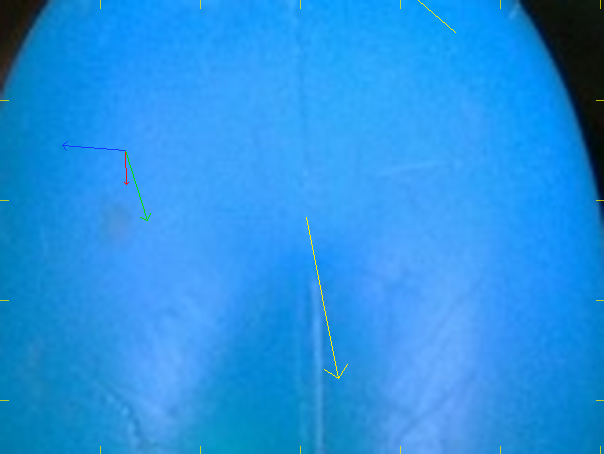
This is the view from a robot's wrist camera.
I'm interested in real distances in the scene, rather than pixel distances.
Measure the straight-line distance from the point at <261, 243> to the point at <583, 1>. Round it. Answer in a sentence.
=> In the real scene, the point at <261, 243> and the point at <583, 1> are separated by 0.04 m, point to point.
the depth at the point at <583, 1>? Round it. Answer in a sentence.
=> The z-distance from the camera to the point at <583, 1> is 0.08 m.
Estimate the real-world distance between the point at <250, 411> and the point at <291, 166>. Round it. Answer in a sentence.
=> The distance from the point at <250, 411> to the point at <291, 166> is 0.02 m.
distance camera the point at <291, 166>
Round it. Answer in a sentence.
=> The camera is separated from the point at <291, 166> by 0.07 m.
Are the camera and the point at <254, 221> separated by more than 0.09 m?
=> No
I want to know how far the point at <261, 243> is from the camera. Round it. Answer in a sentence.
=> The camera is separated from the point at <261, 243> by 0.07 m.
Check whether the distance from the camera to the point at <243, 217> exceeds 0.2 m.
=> No
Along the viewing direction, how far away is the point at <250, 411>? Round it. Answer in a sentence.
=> In this image, the depth of the point at <250, 411> is roughly 0.06 m.
